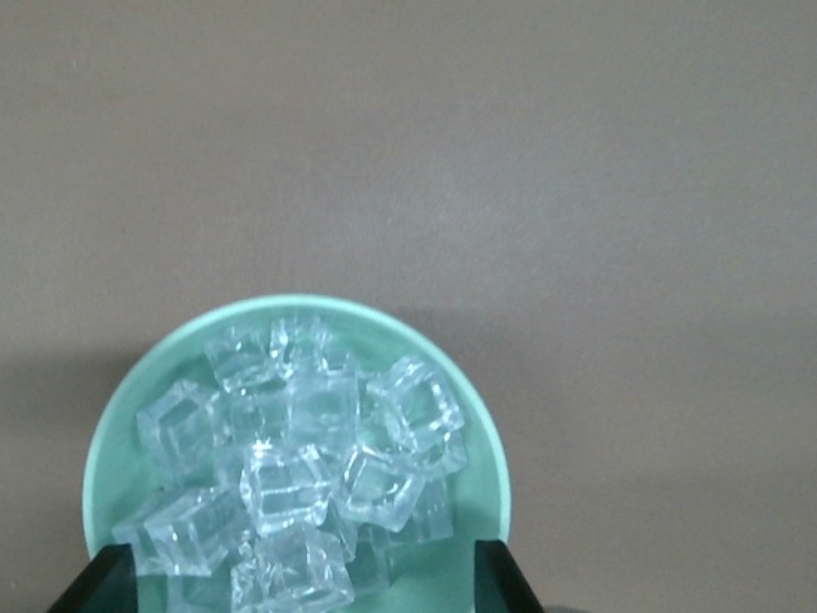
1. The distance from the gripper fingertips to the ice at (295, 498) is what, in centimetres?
around 3.1 cm
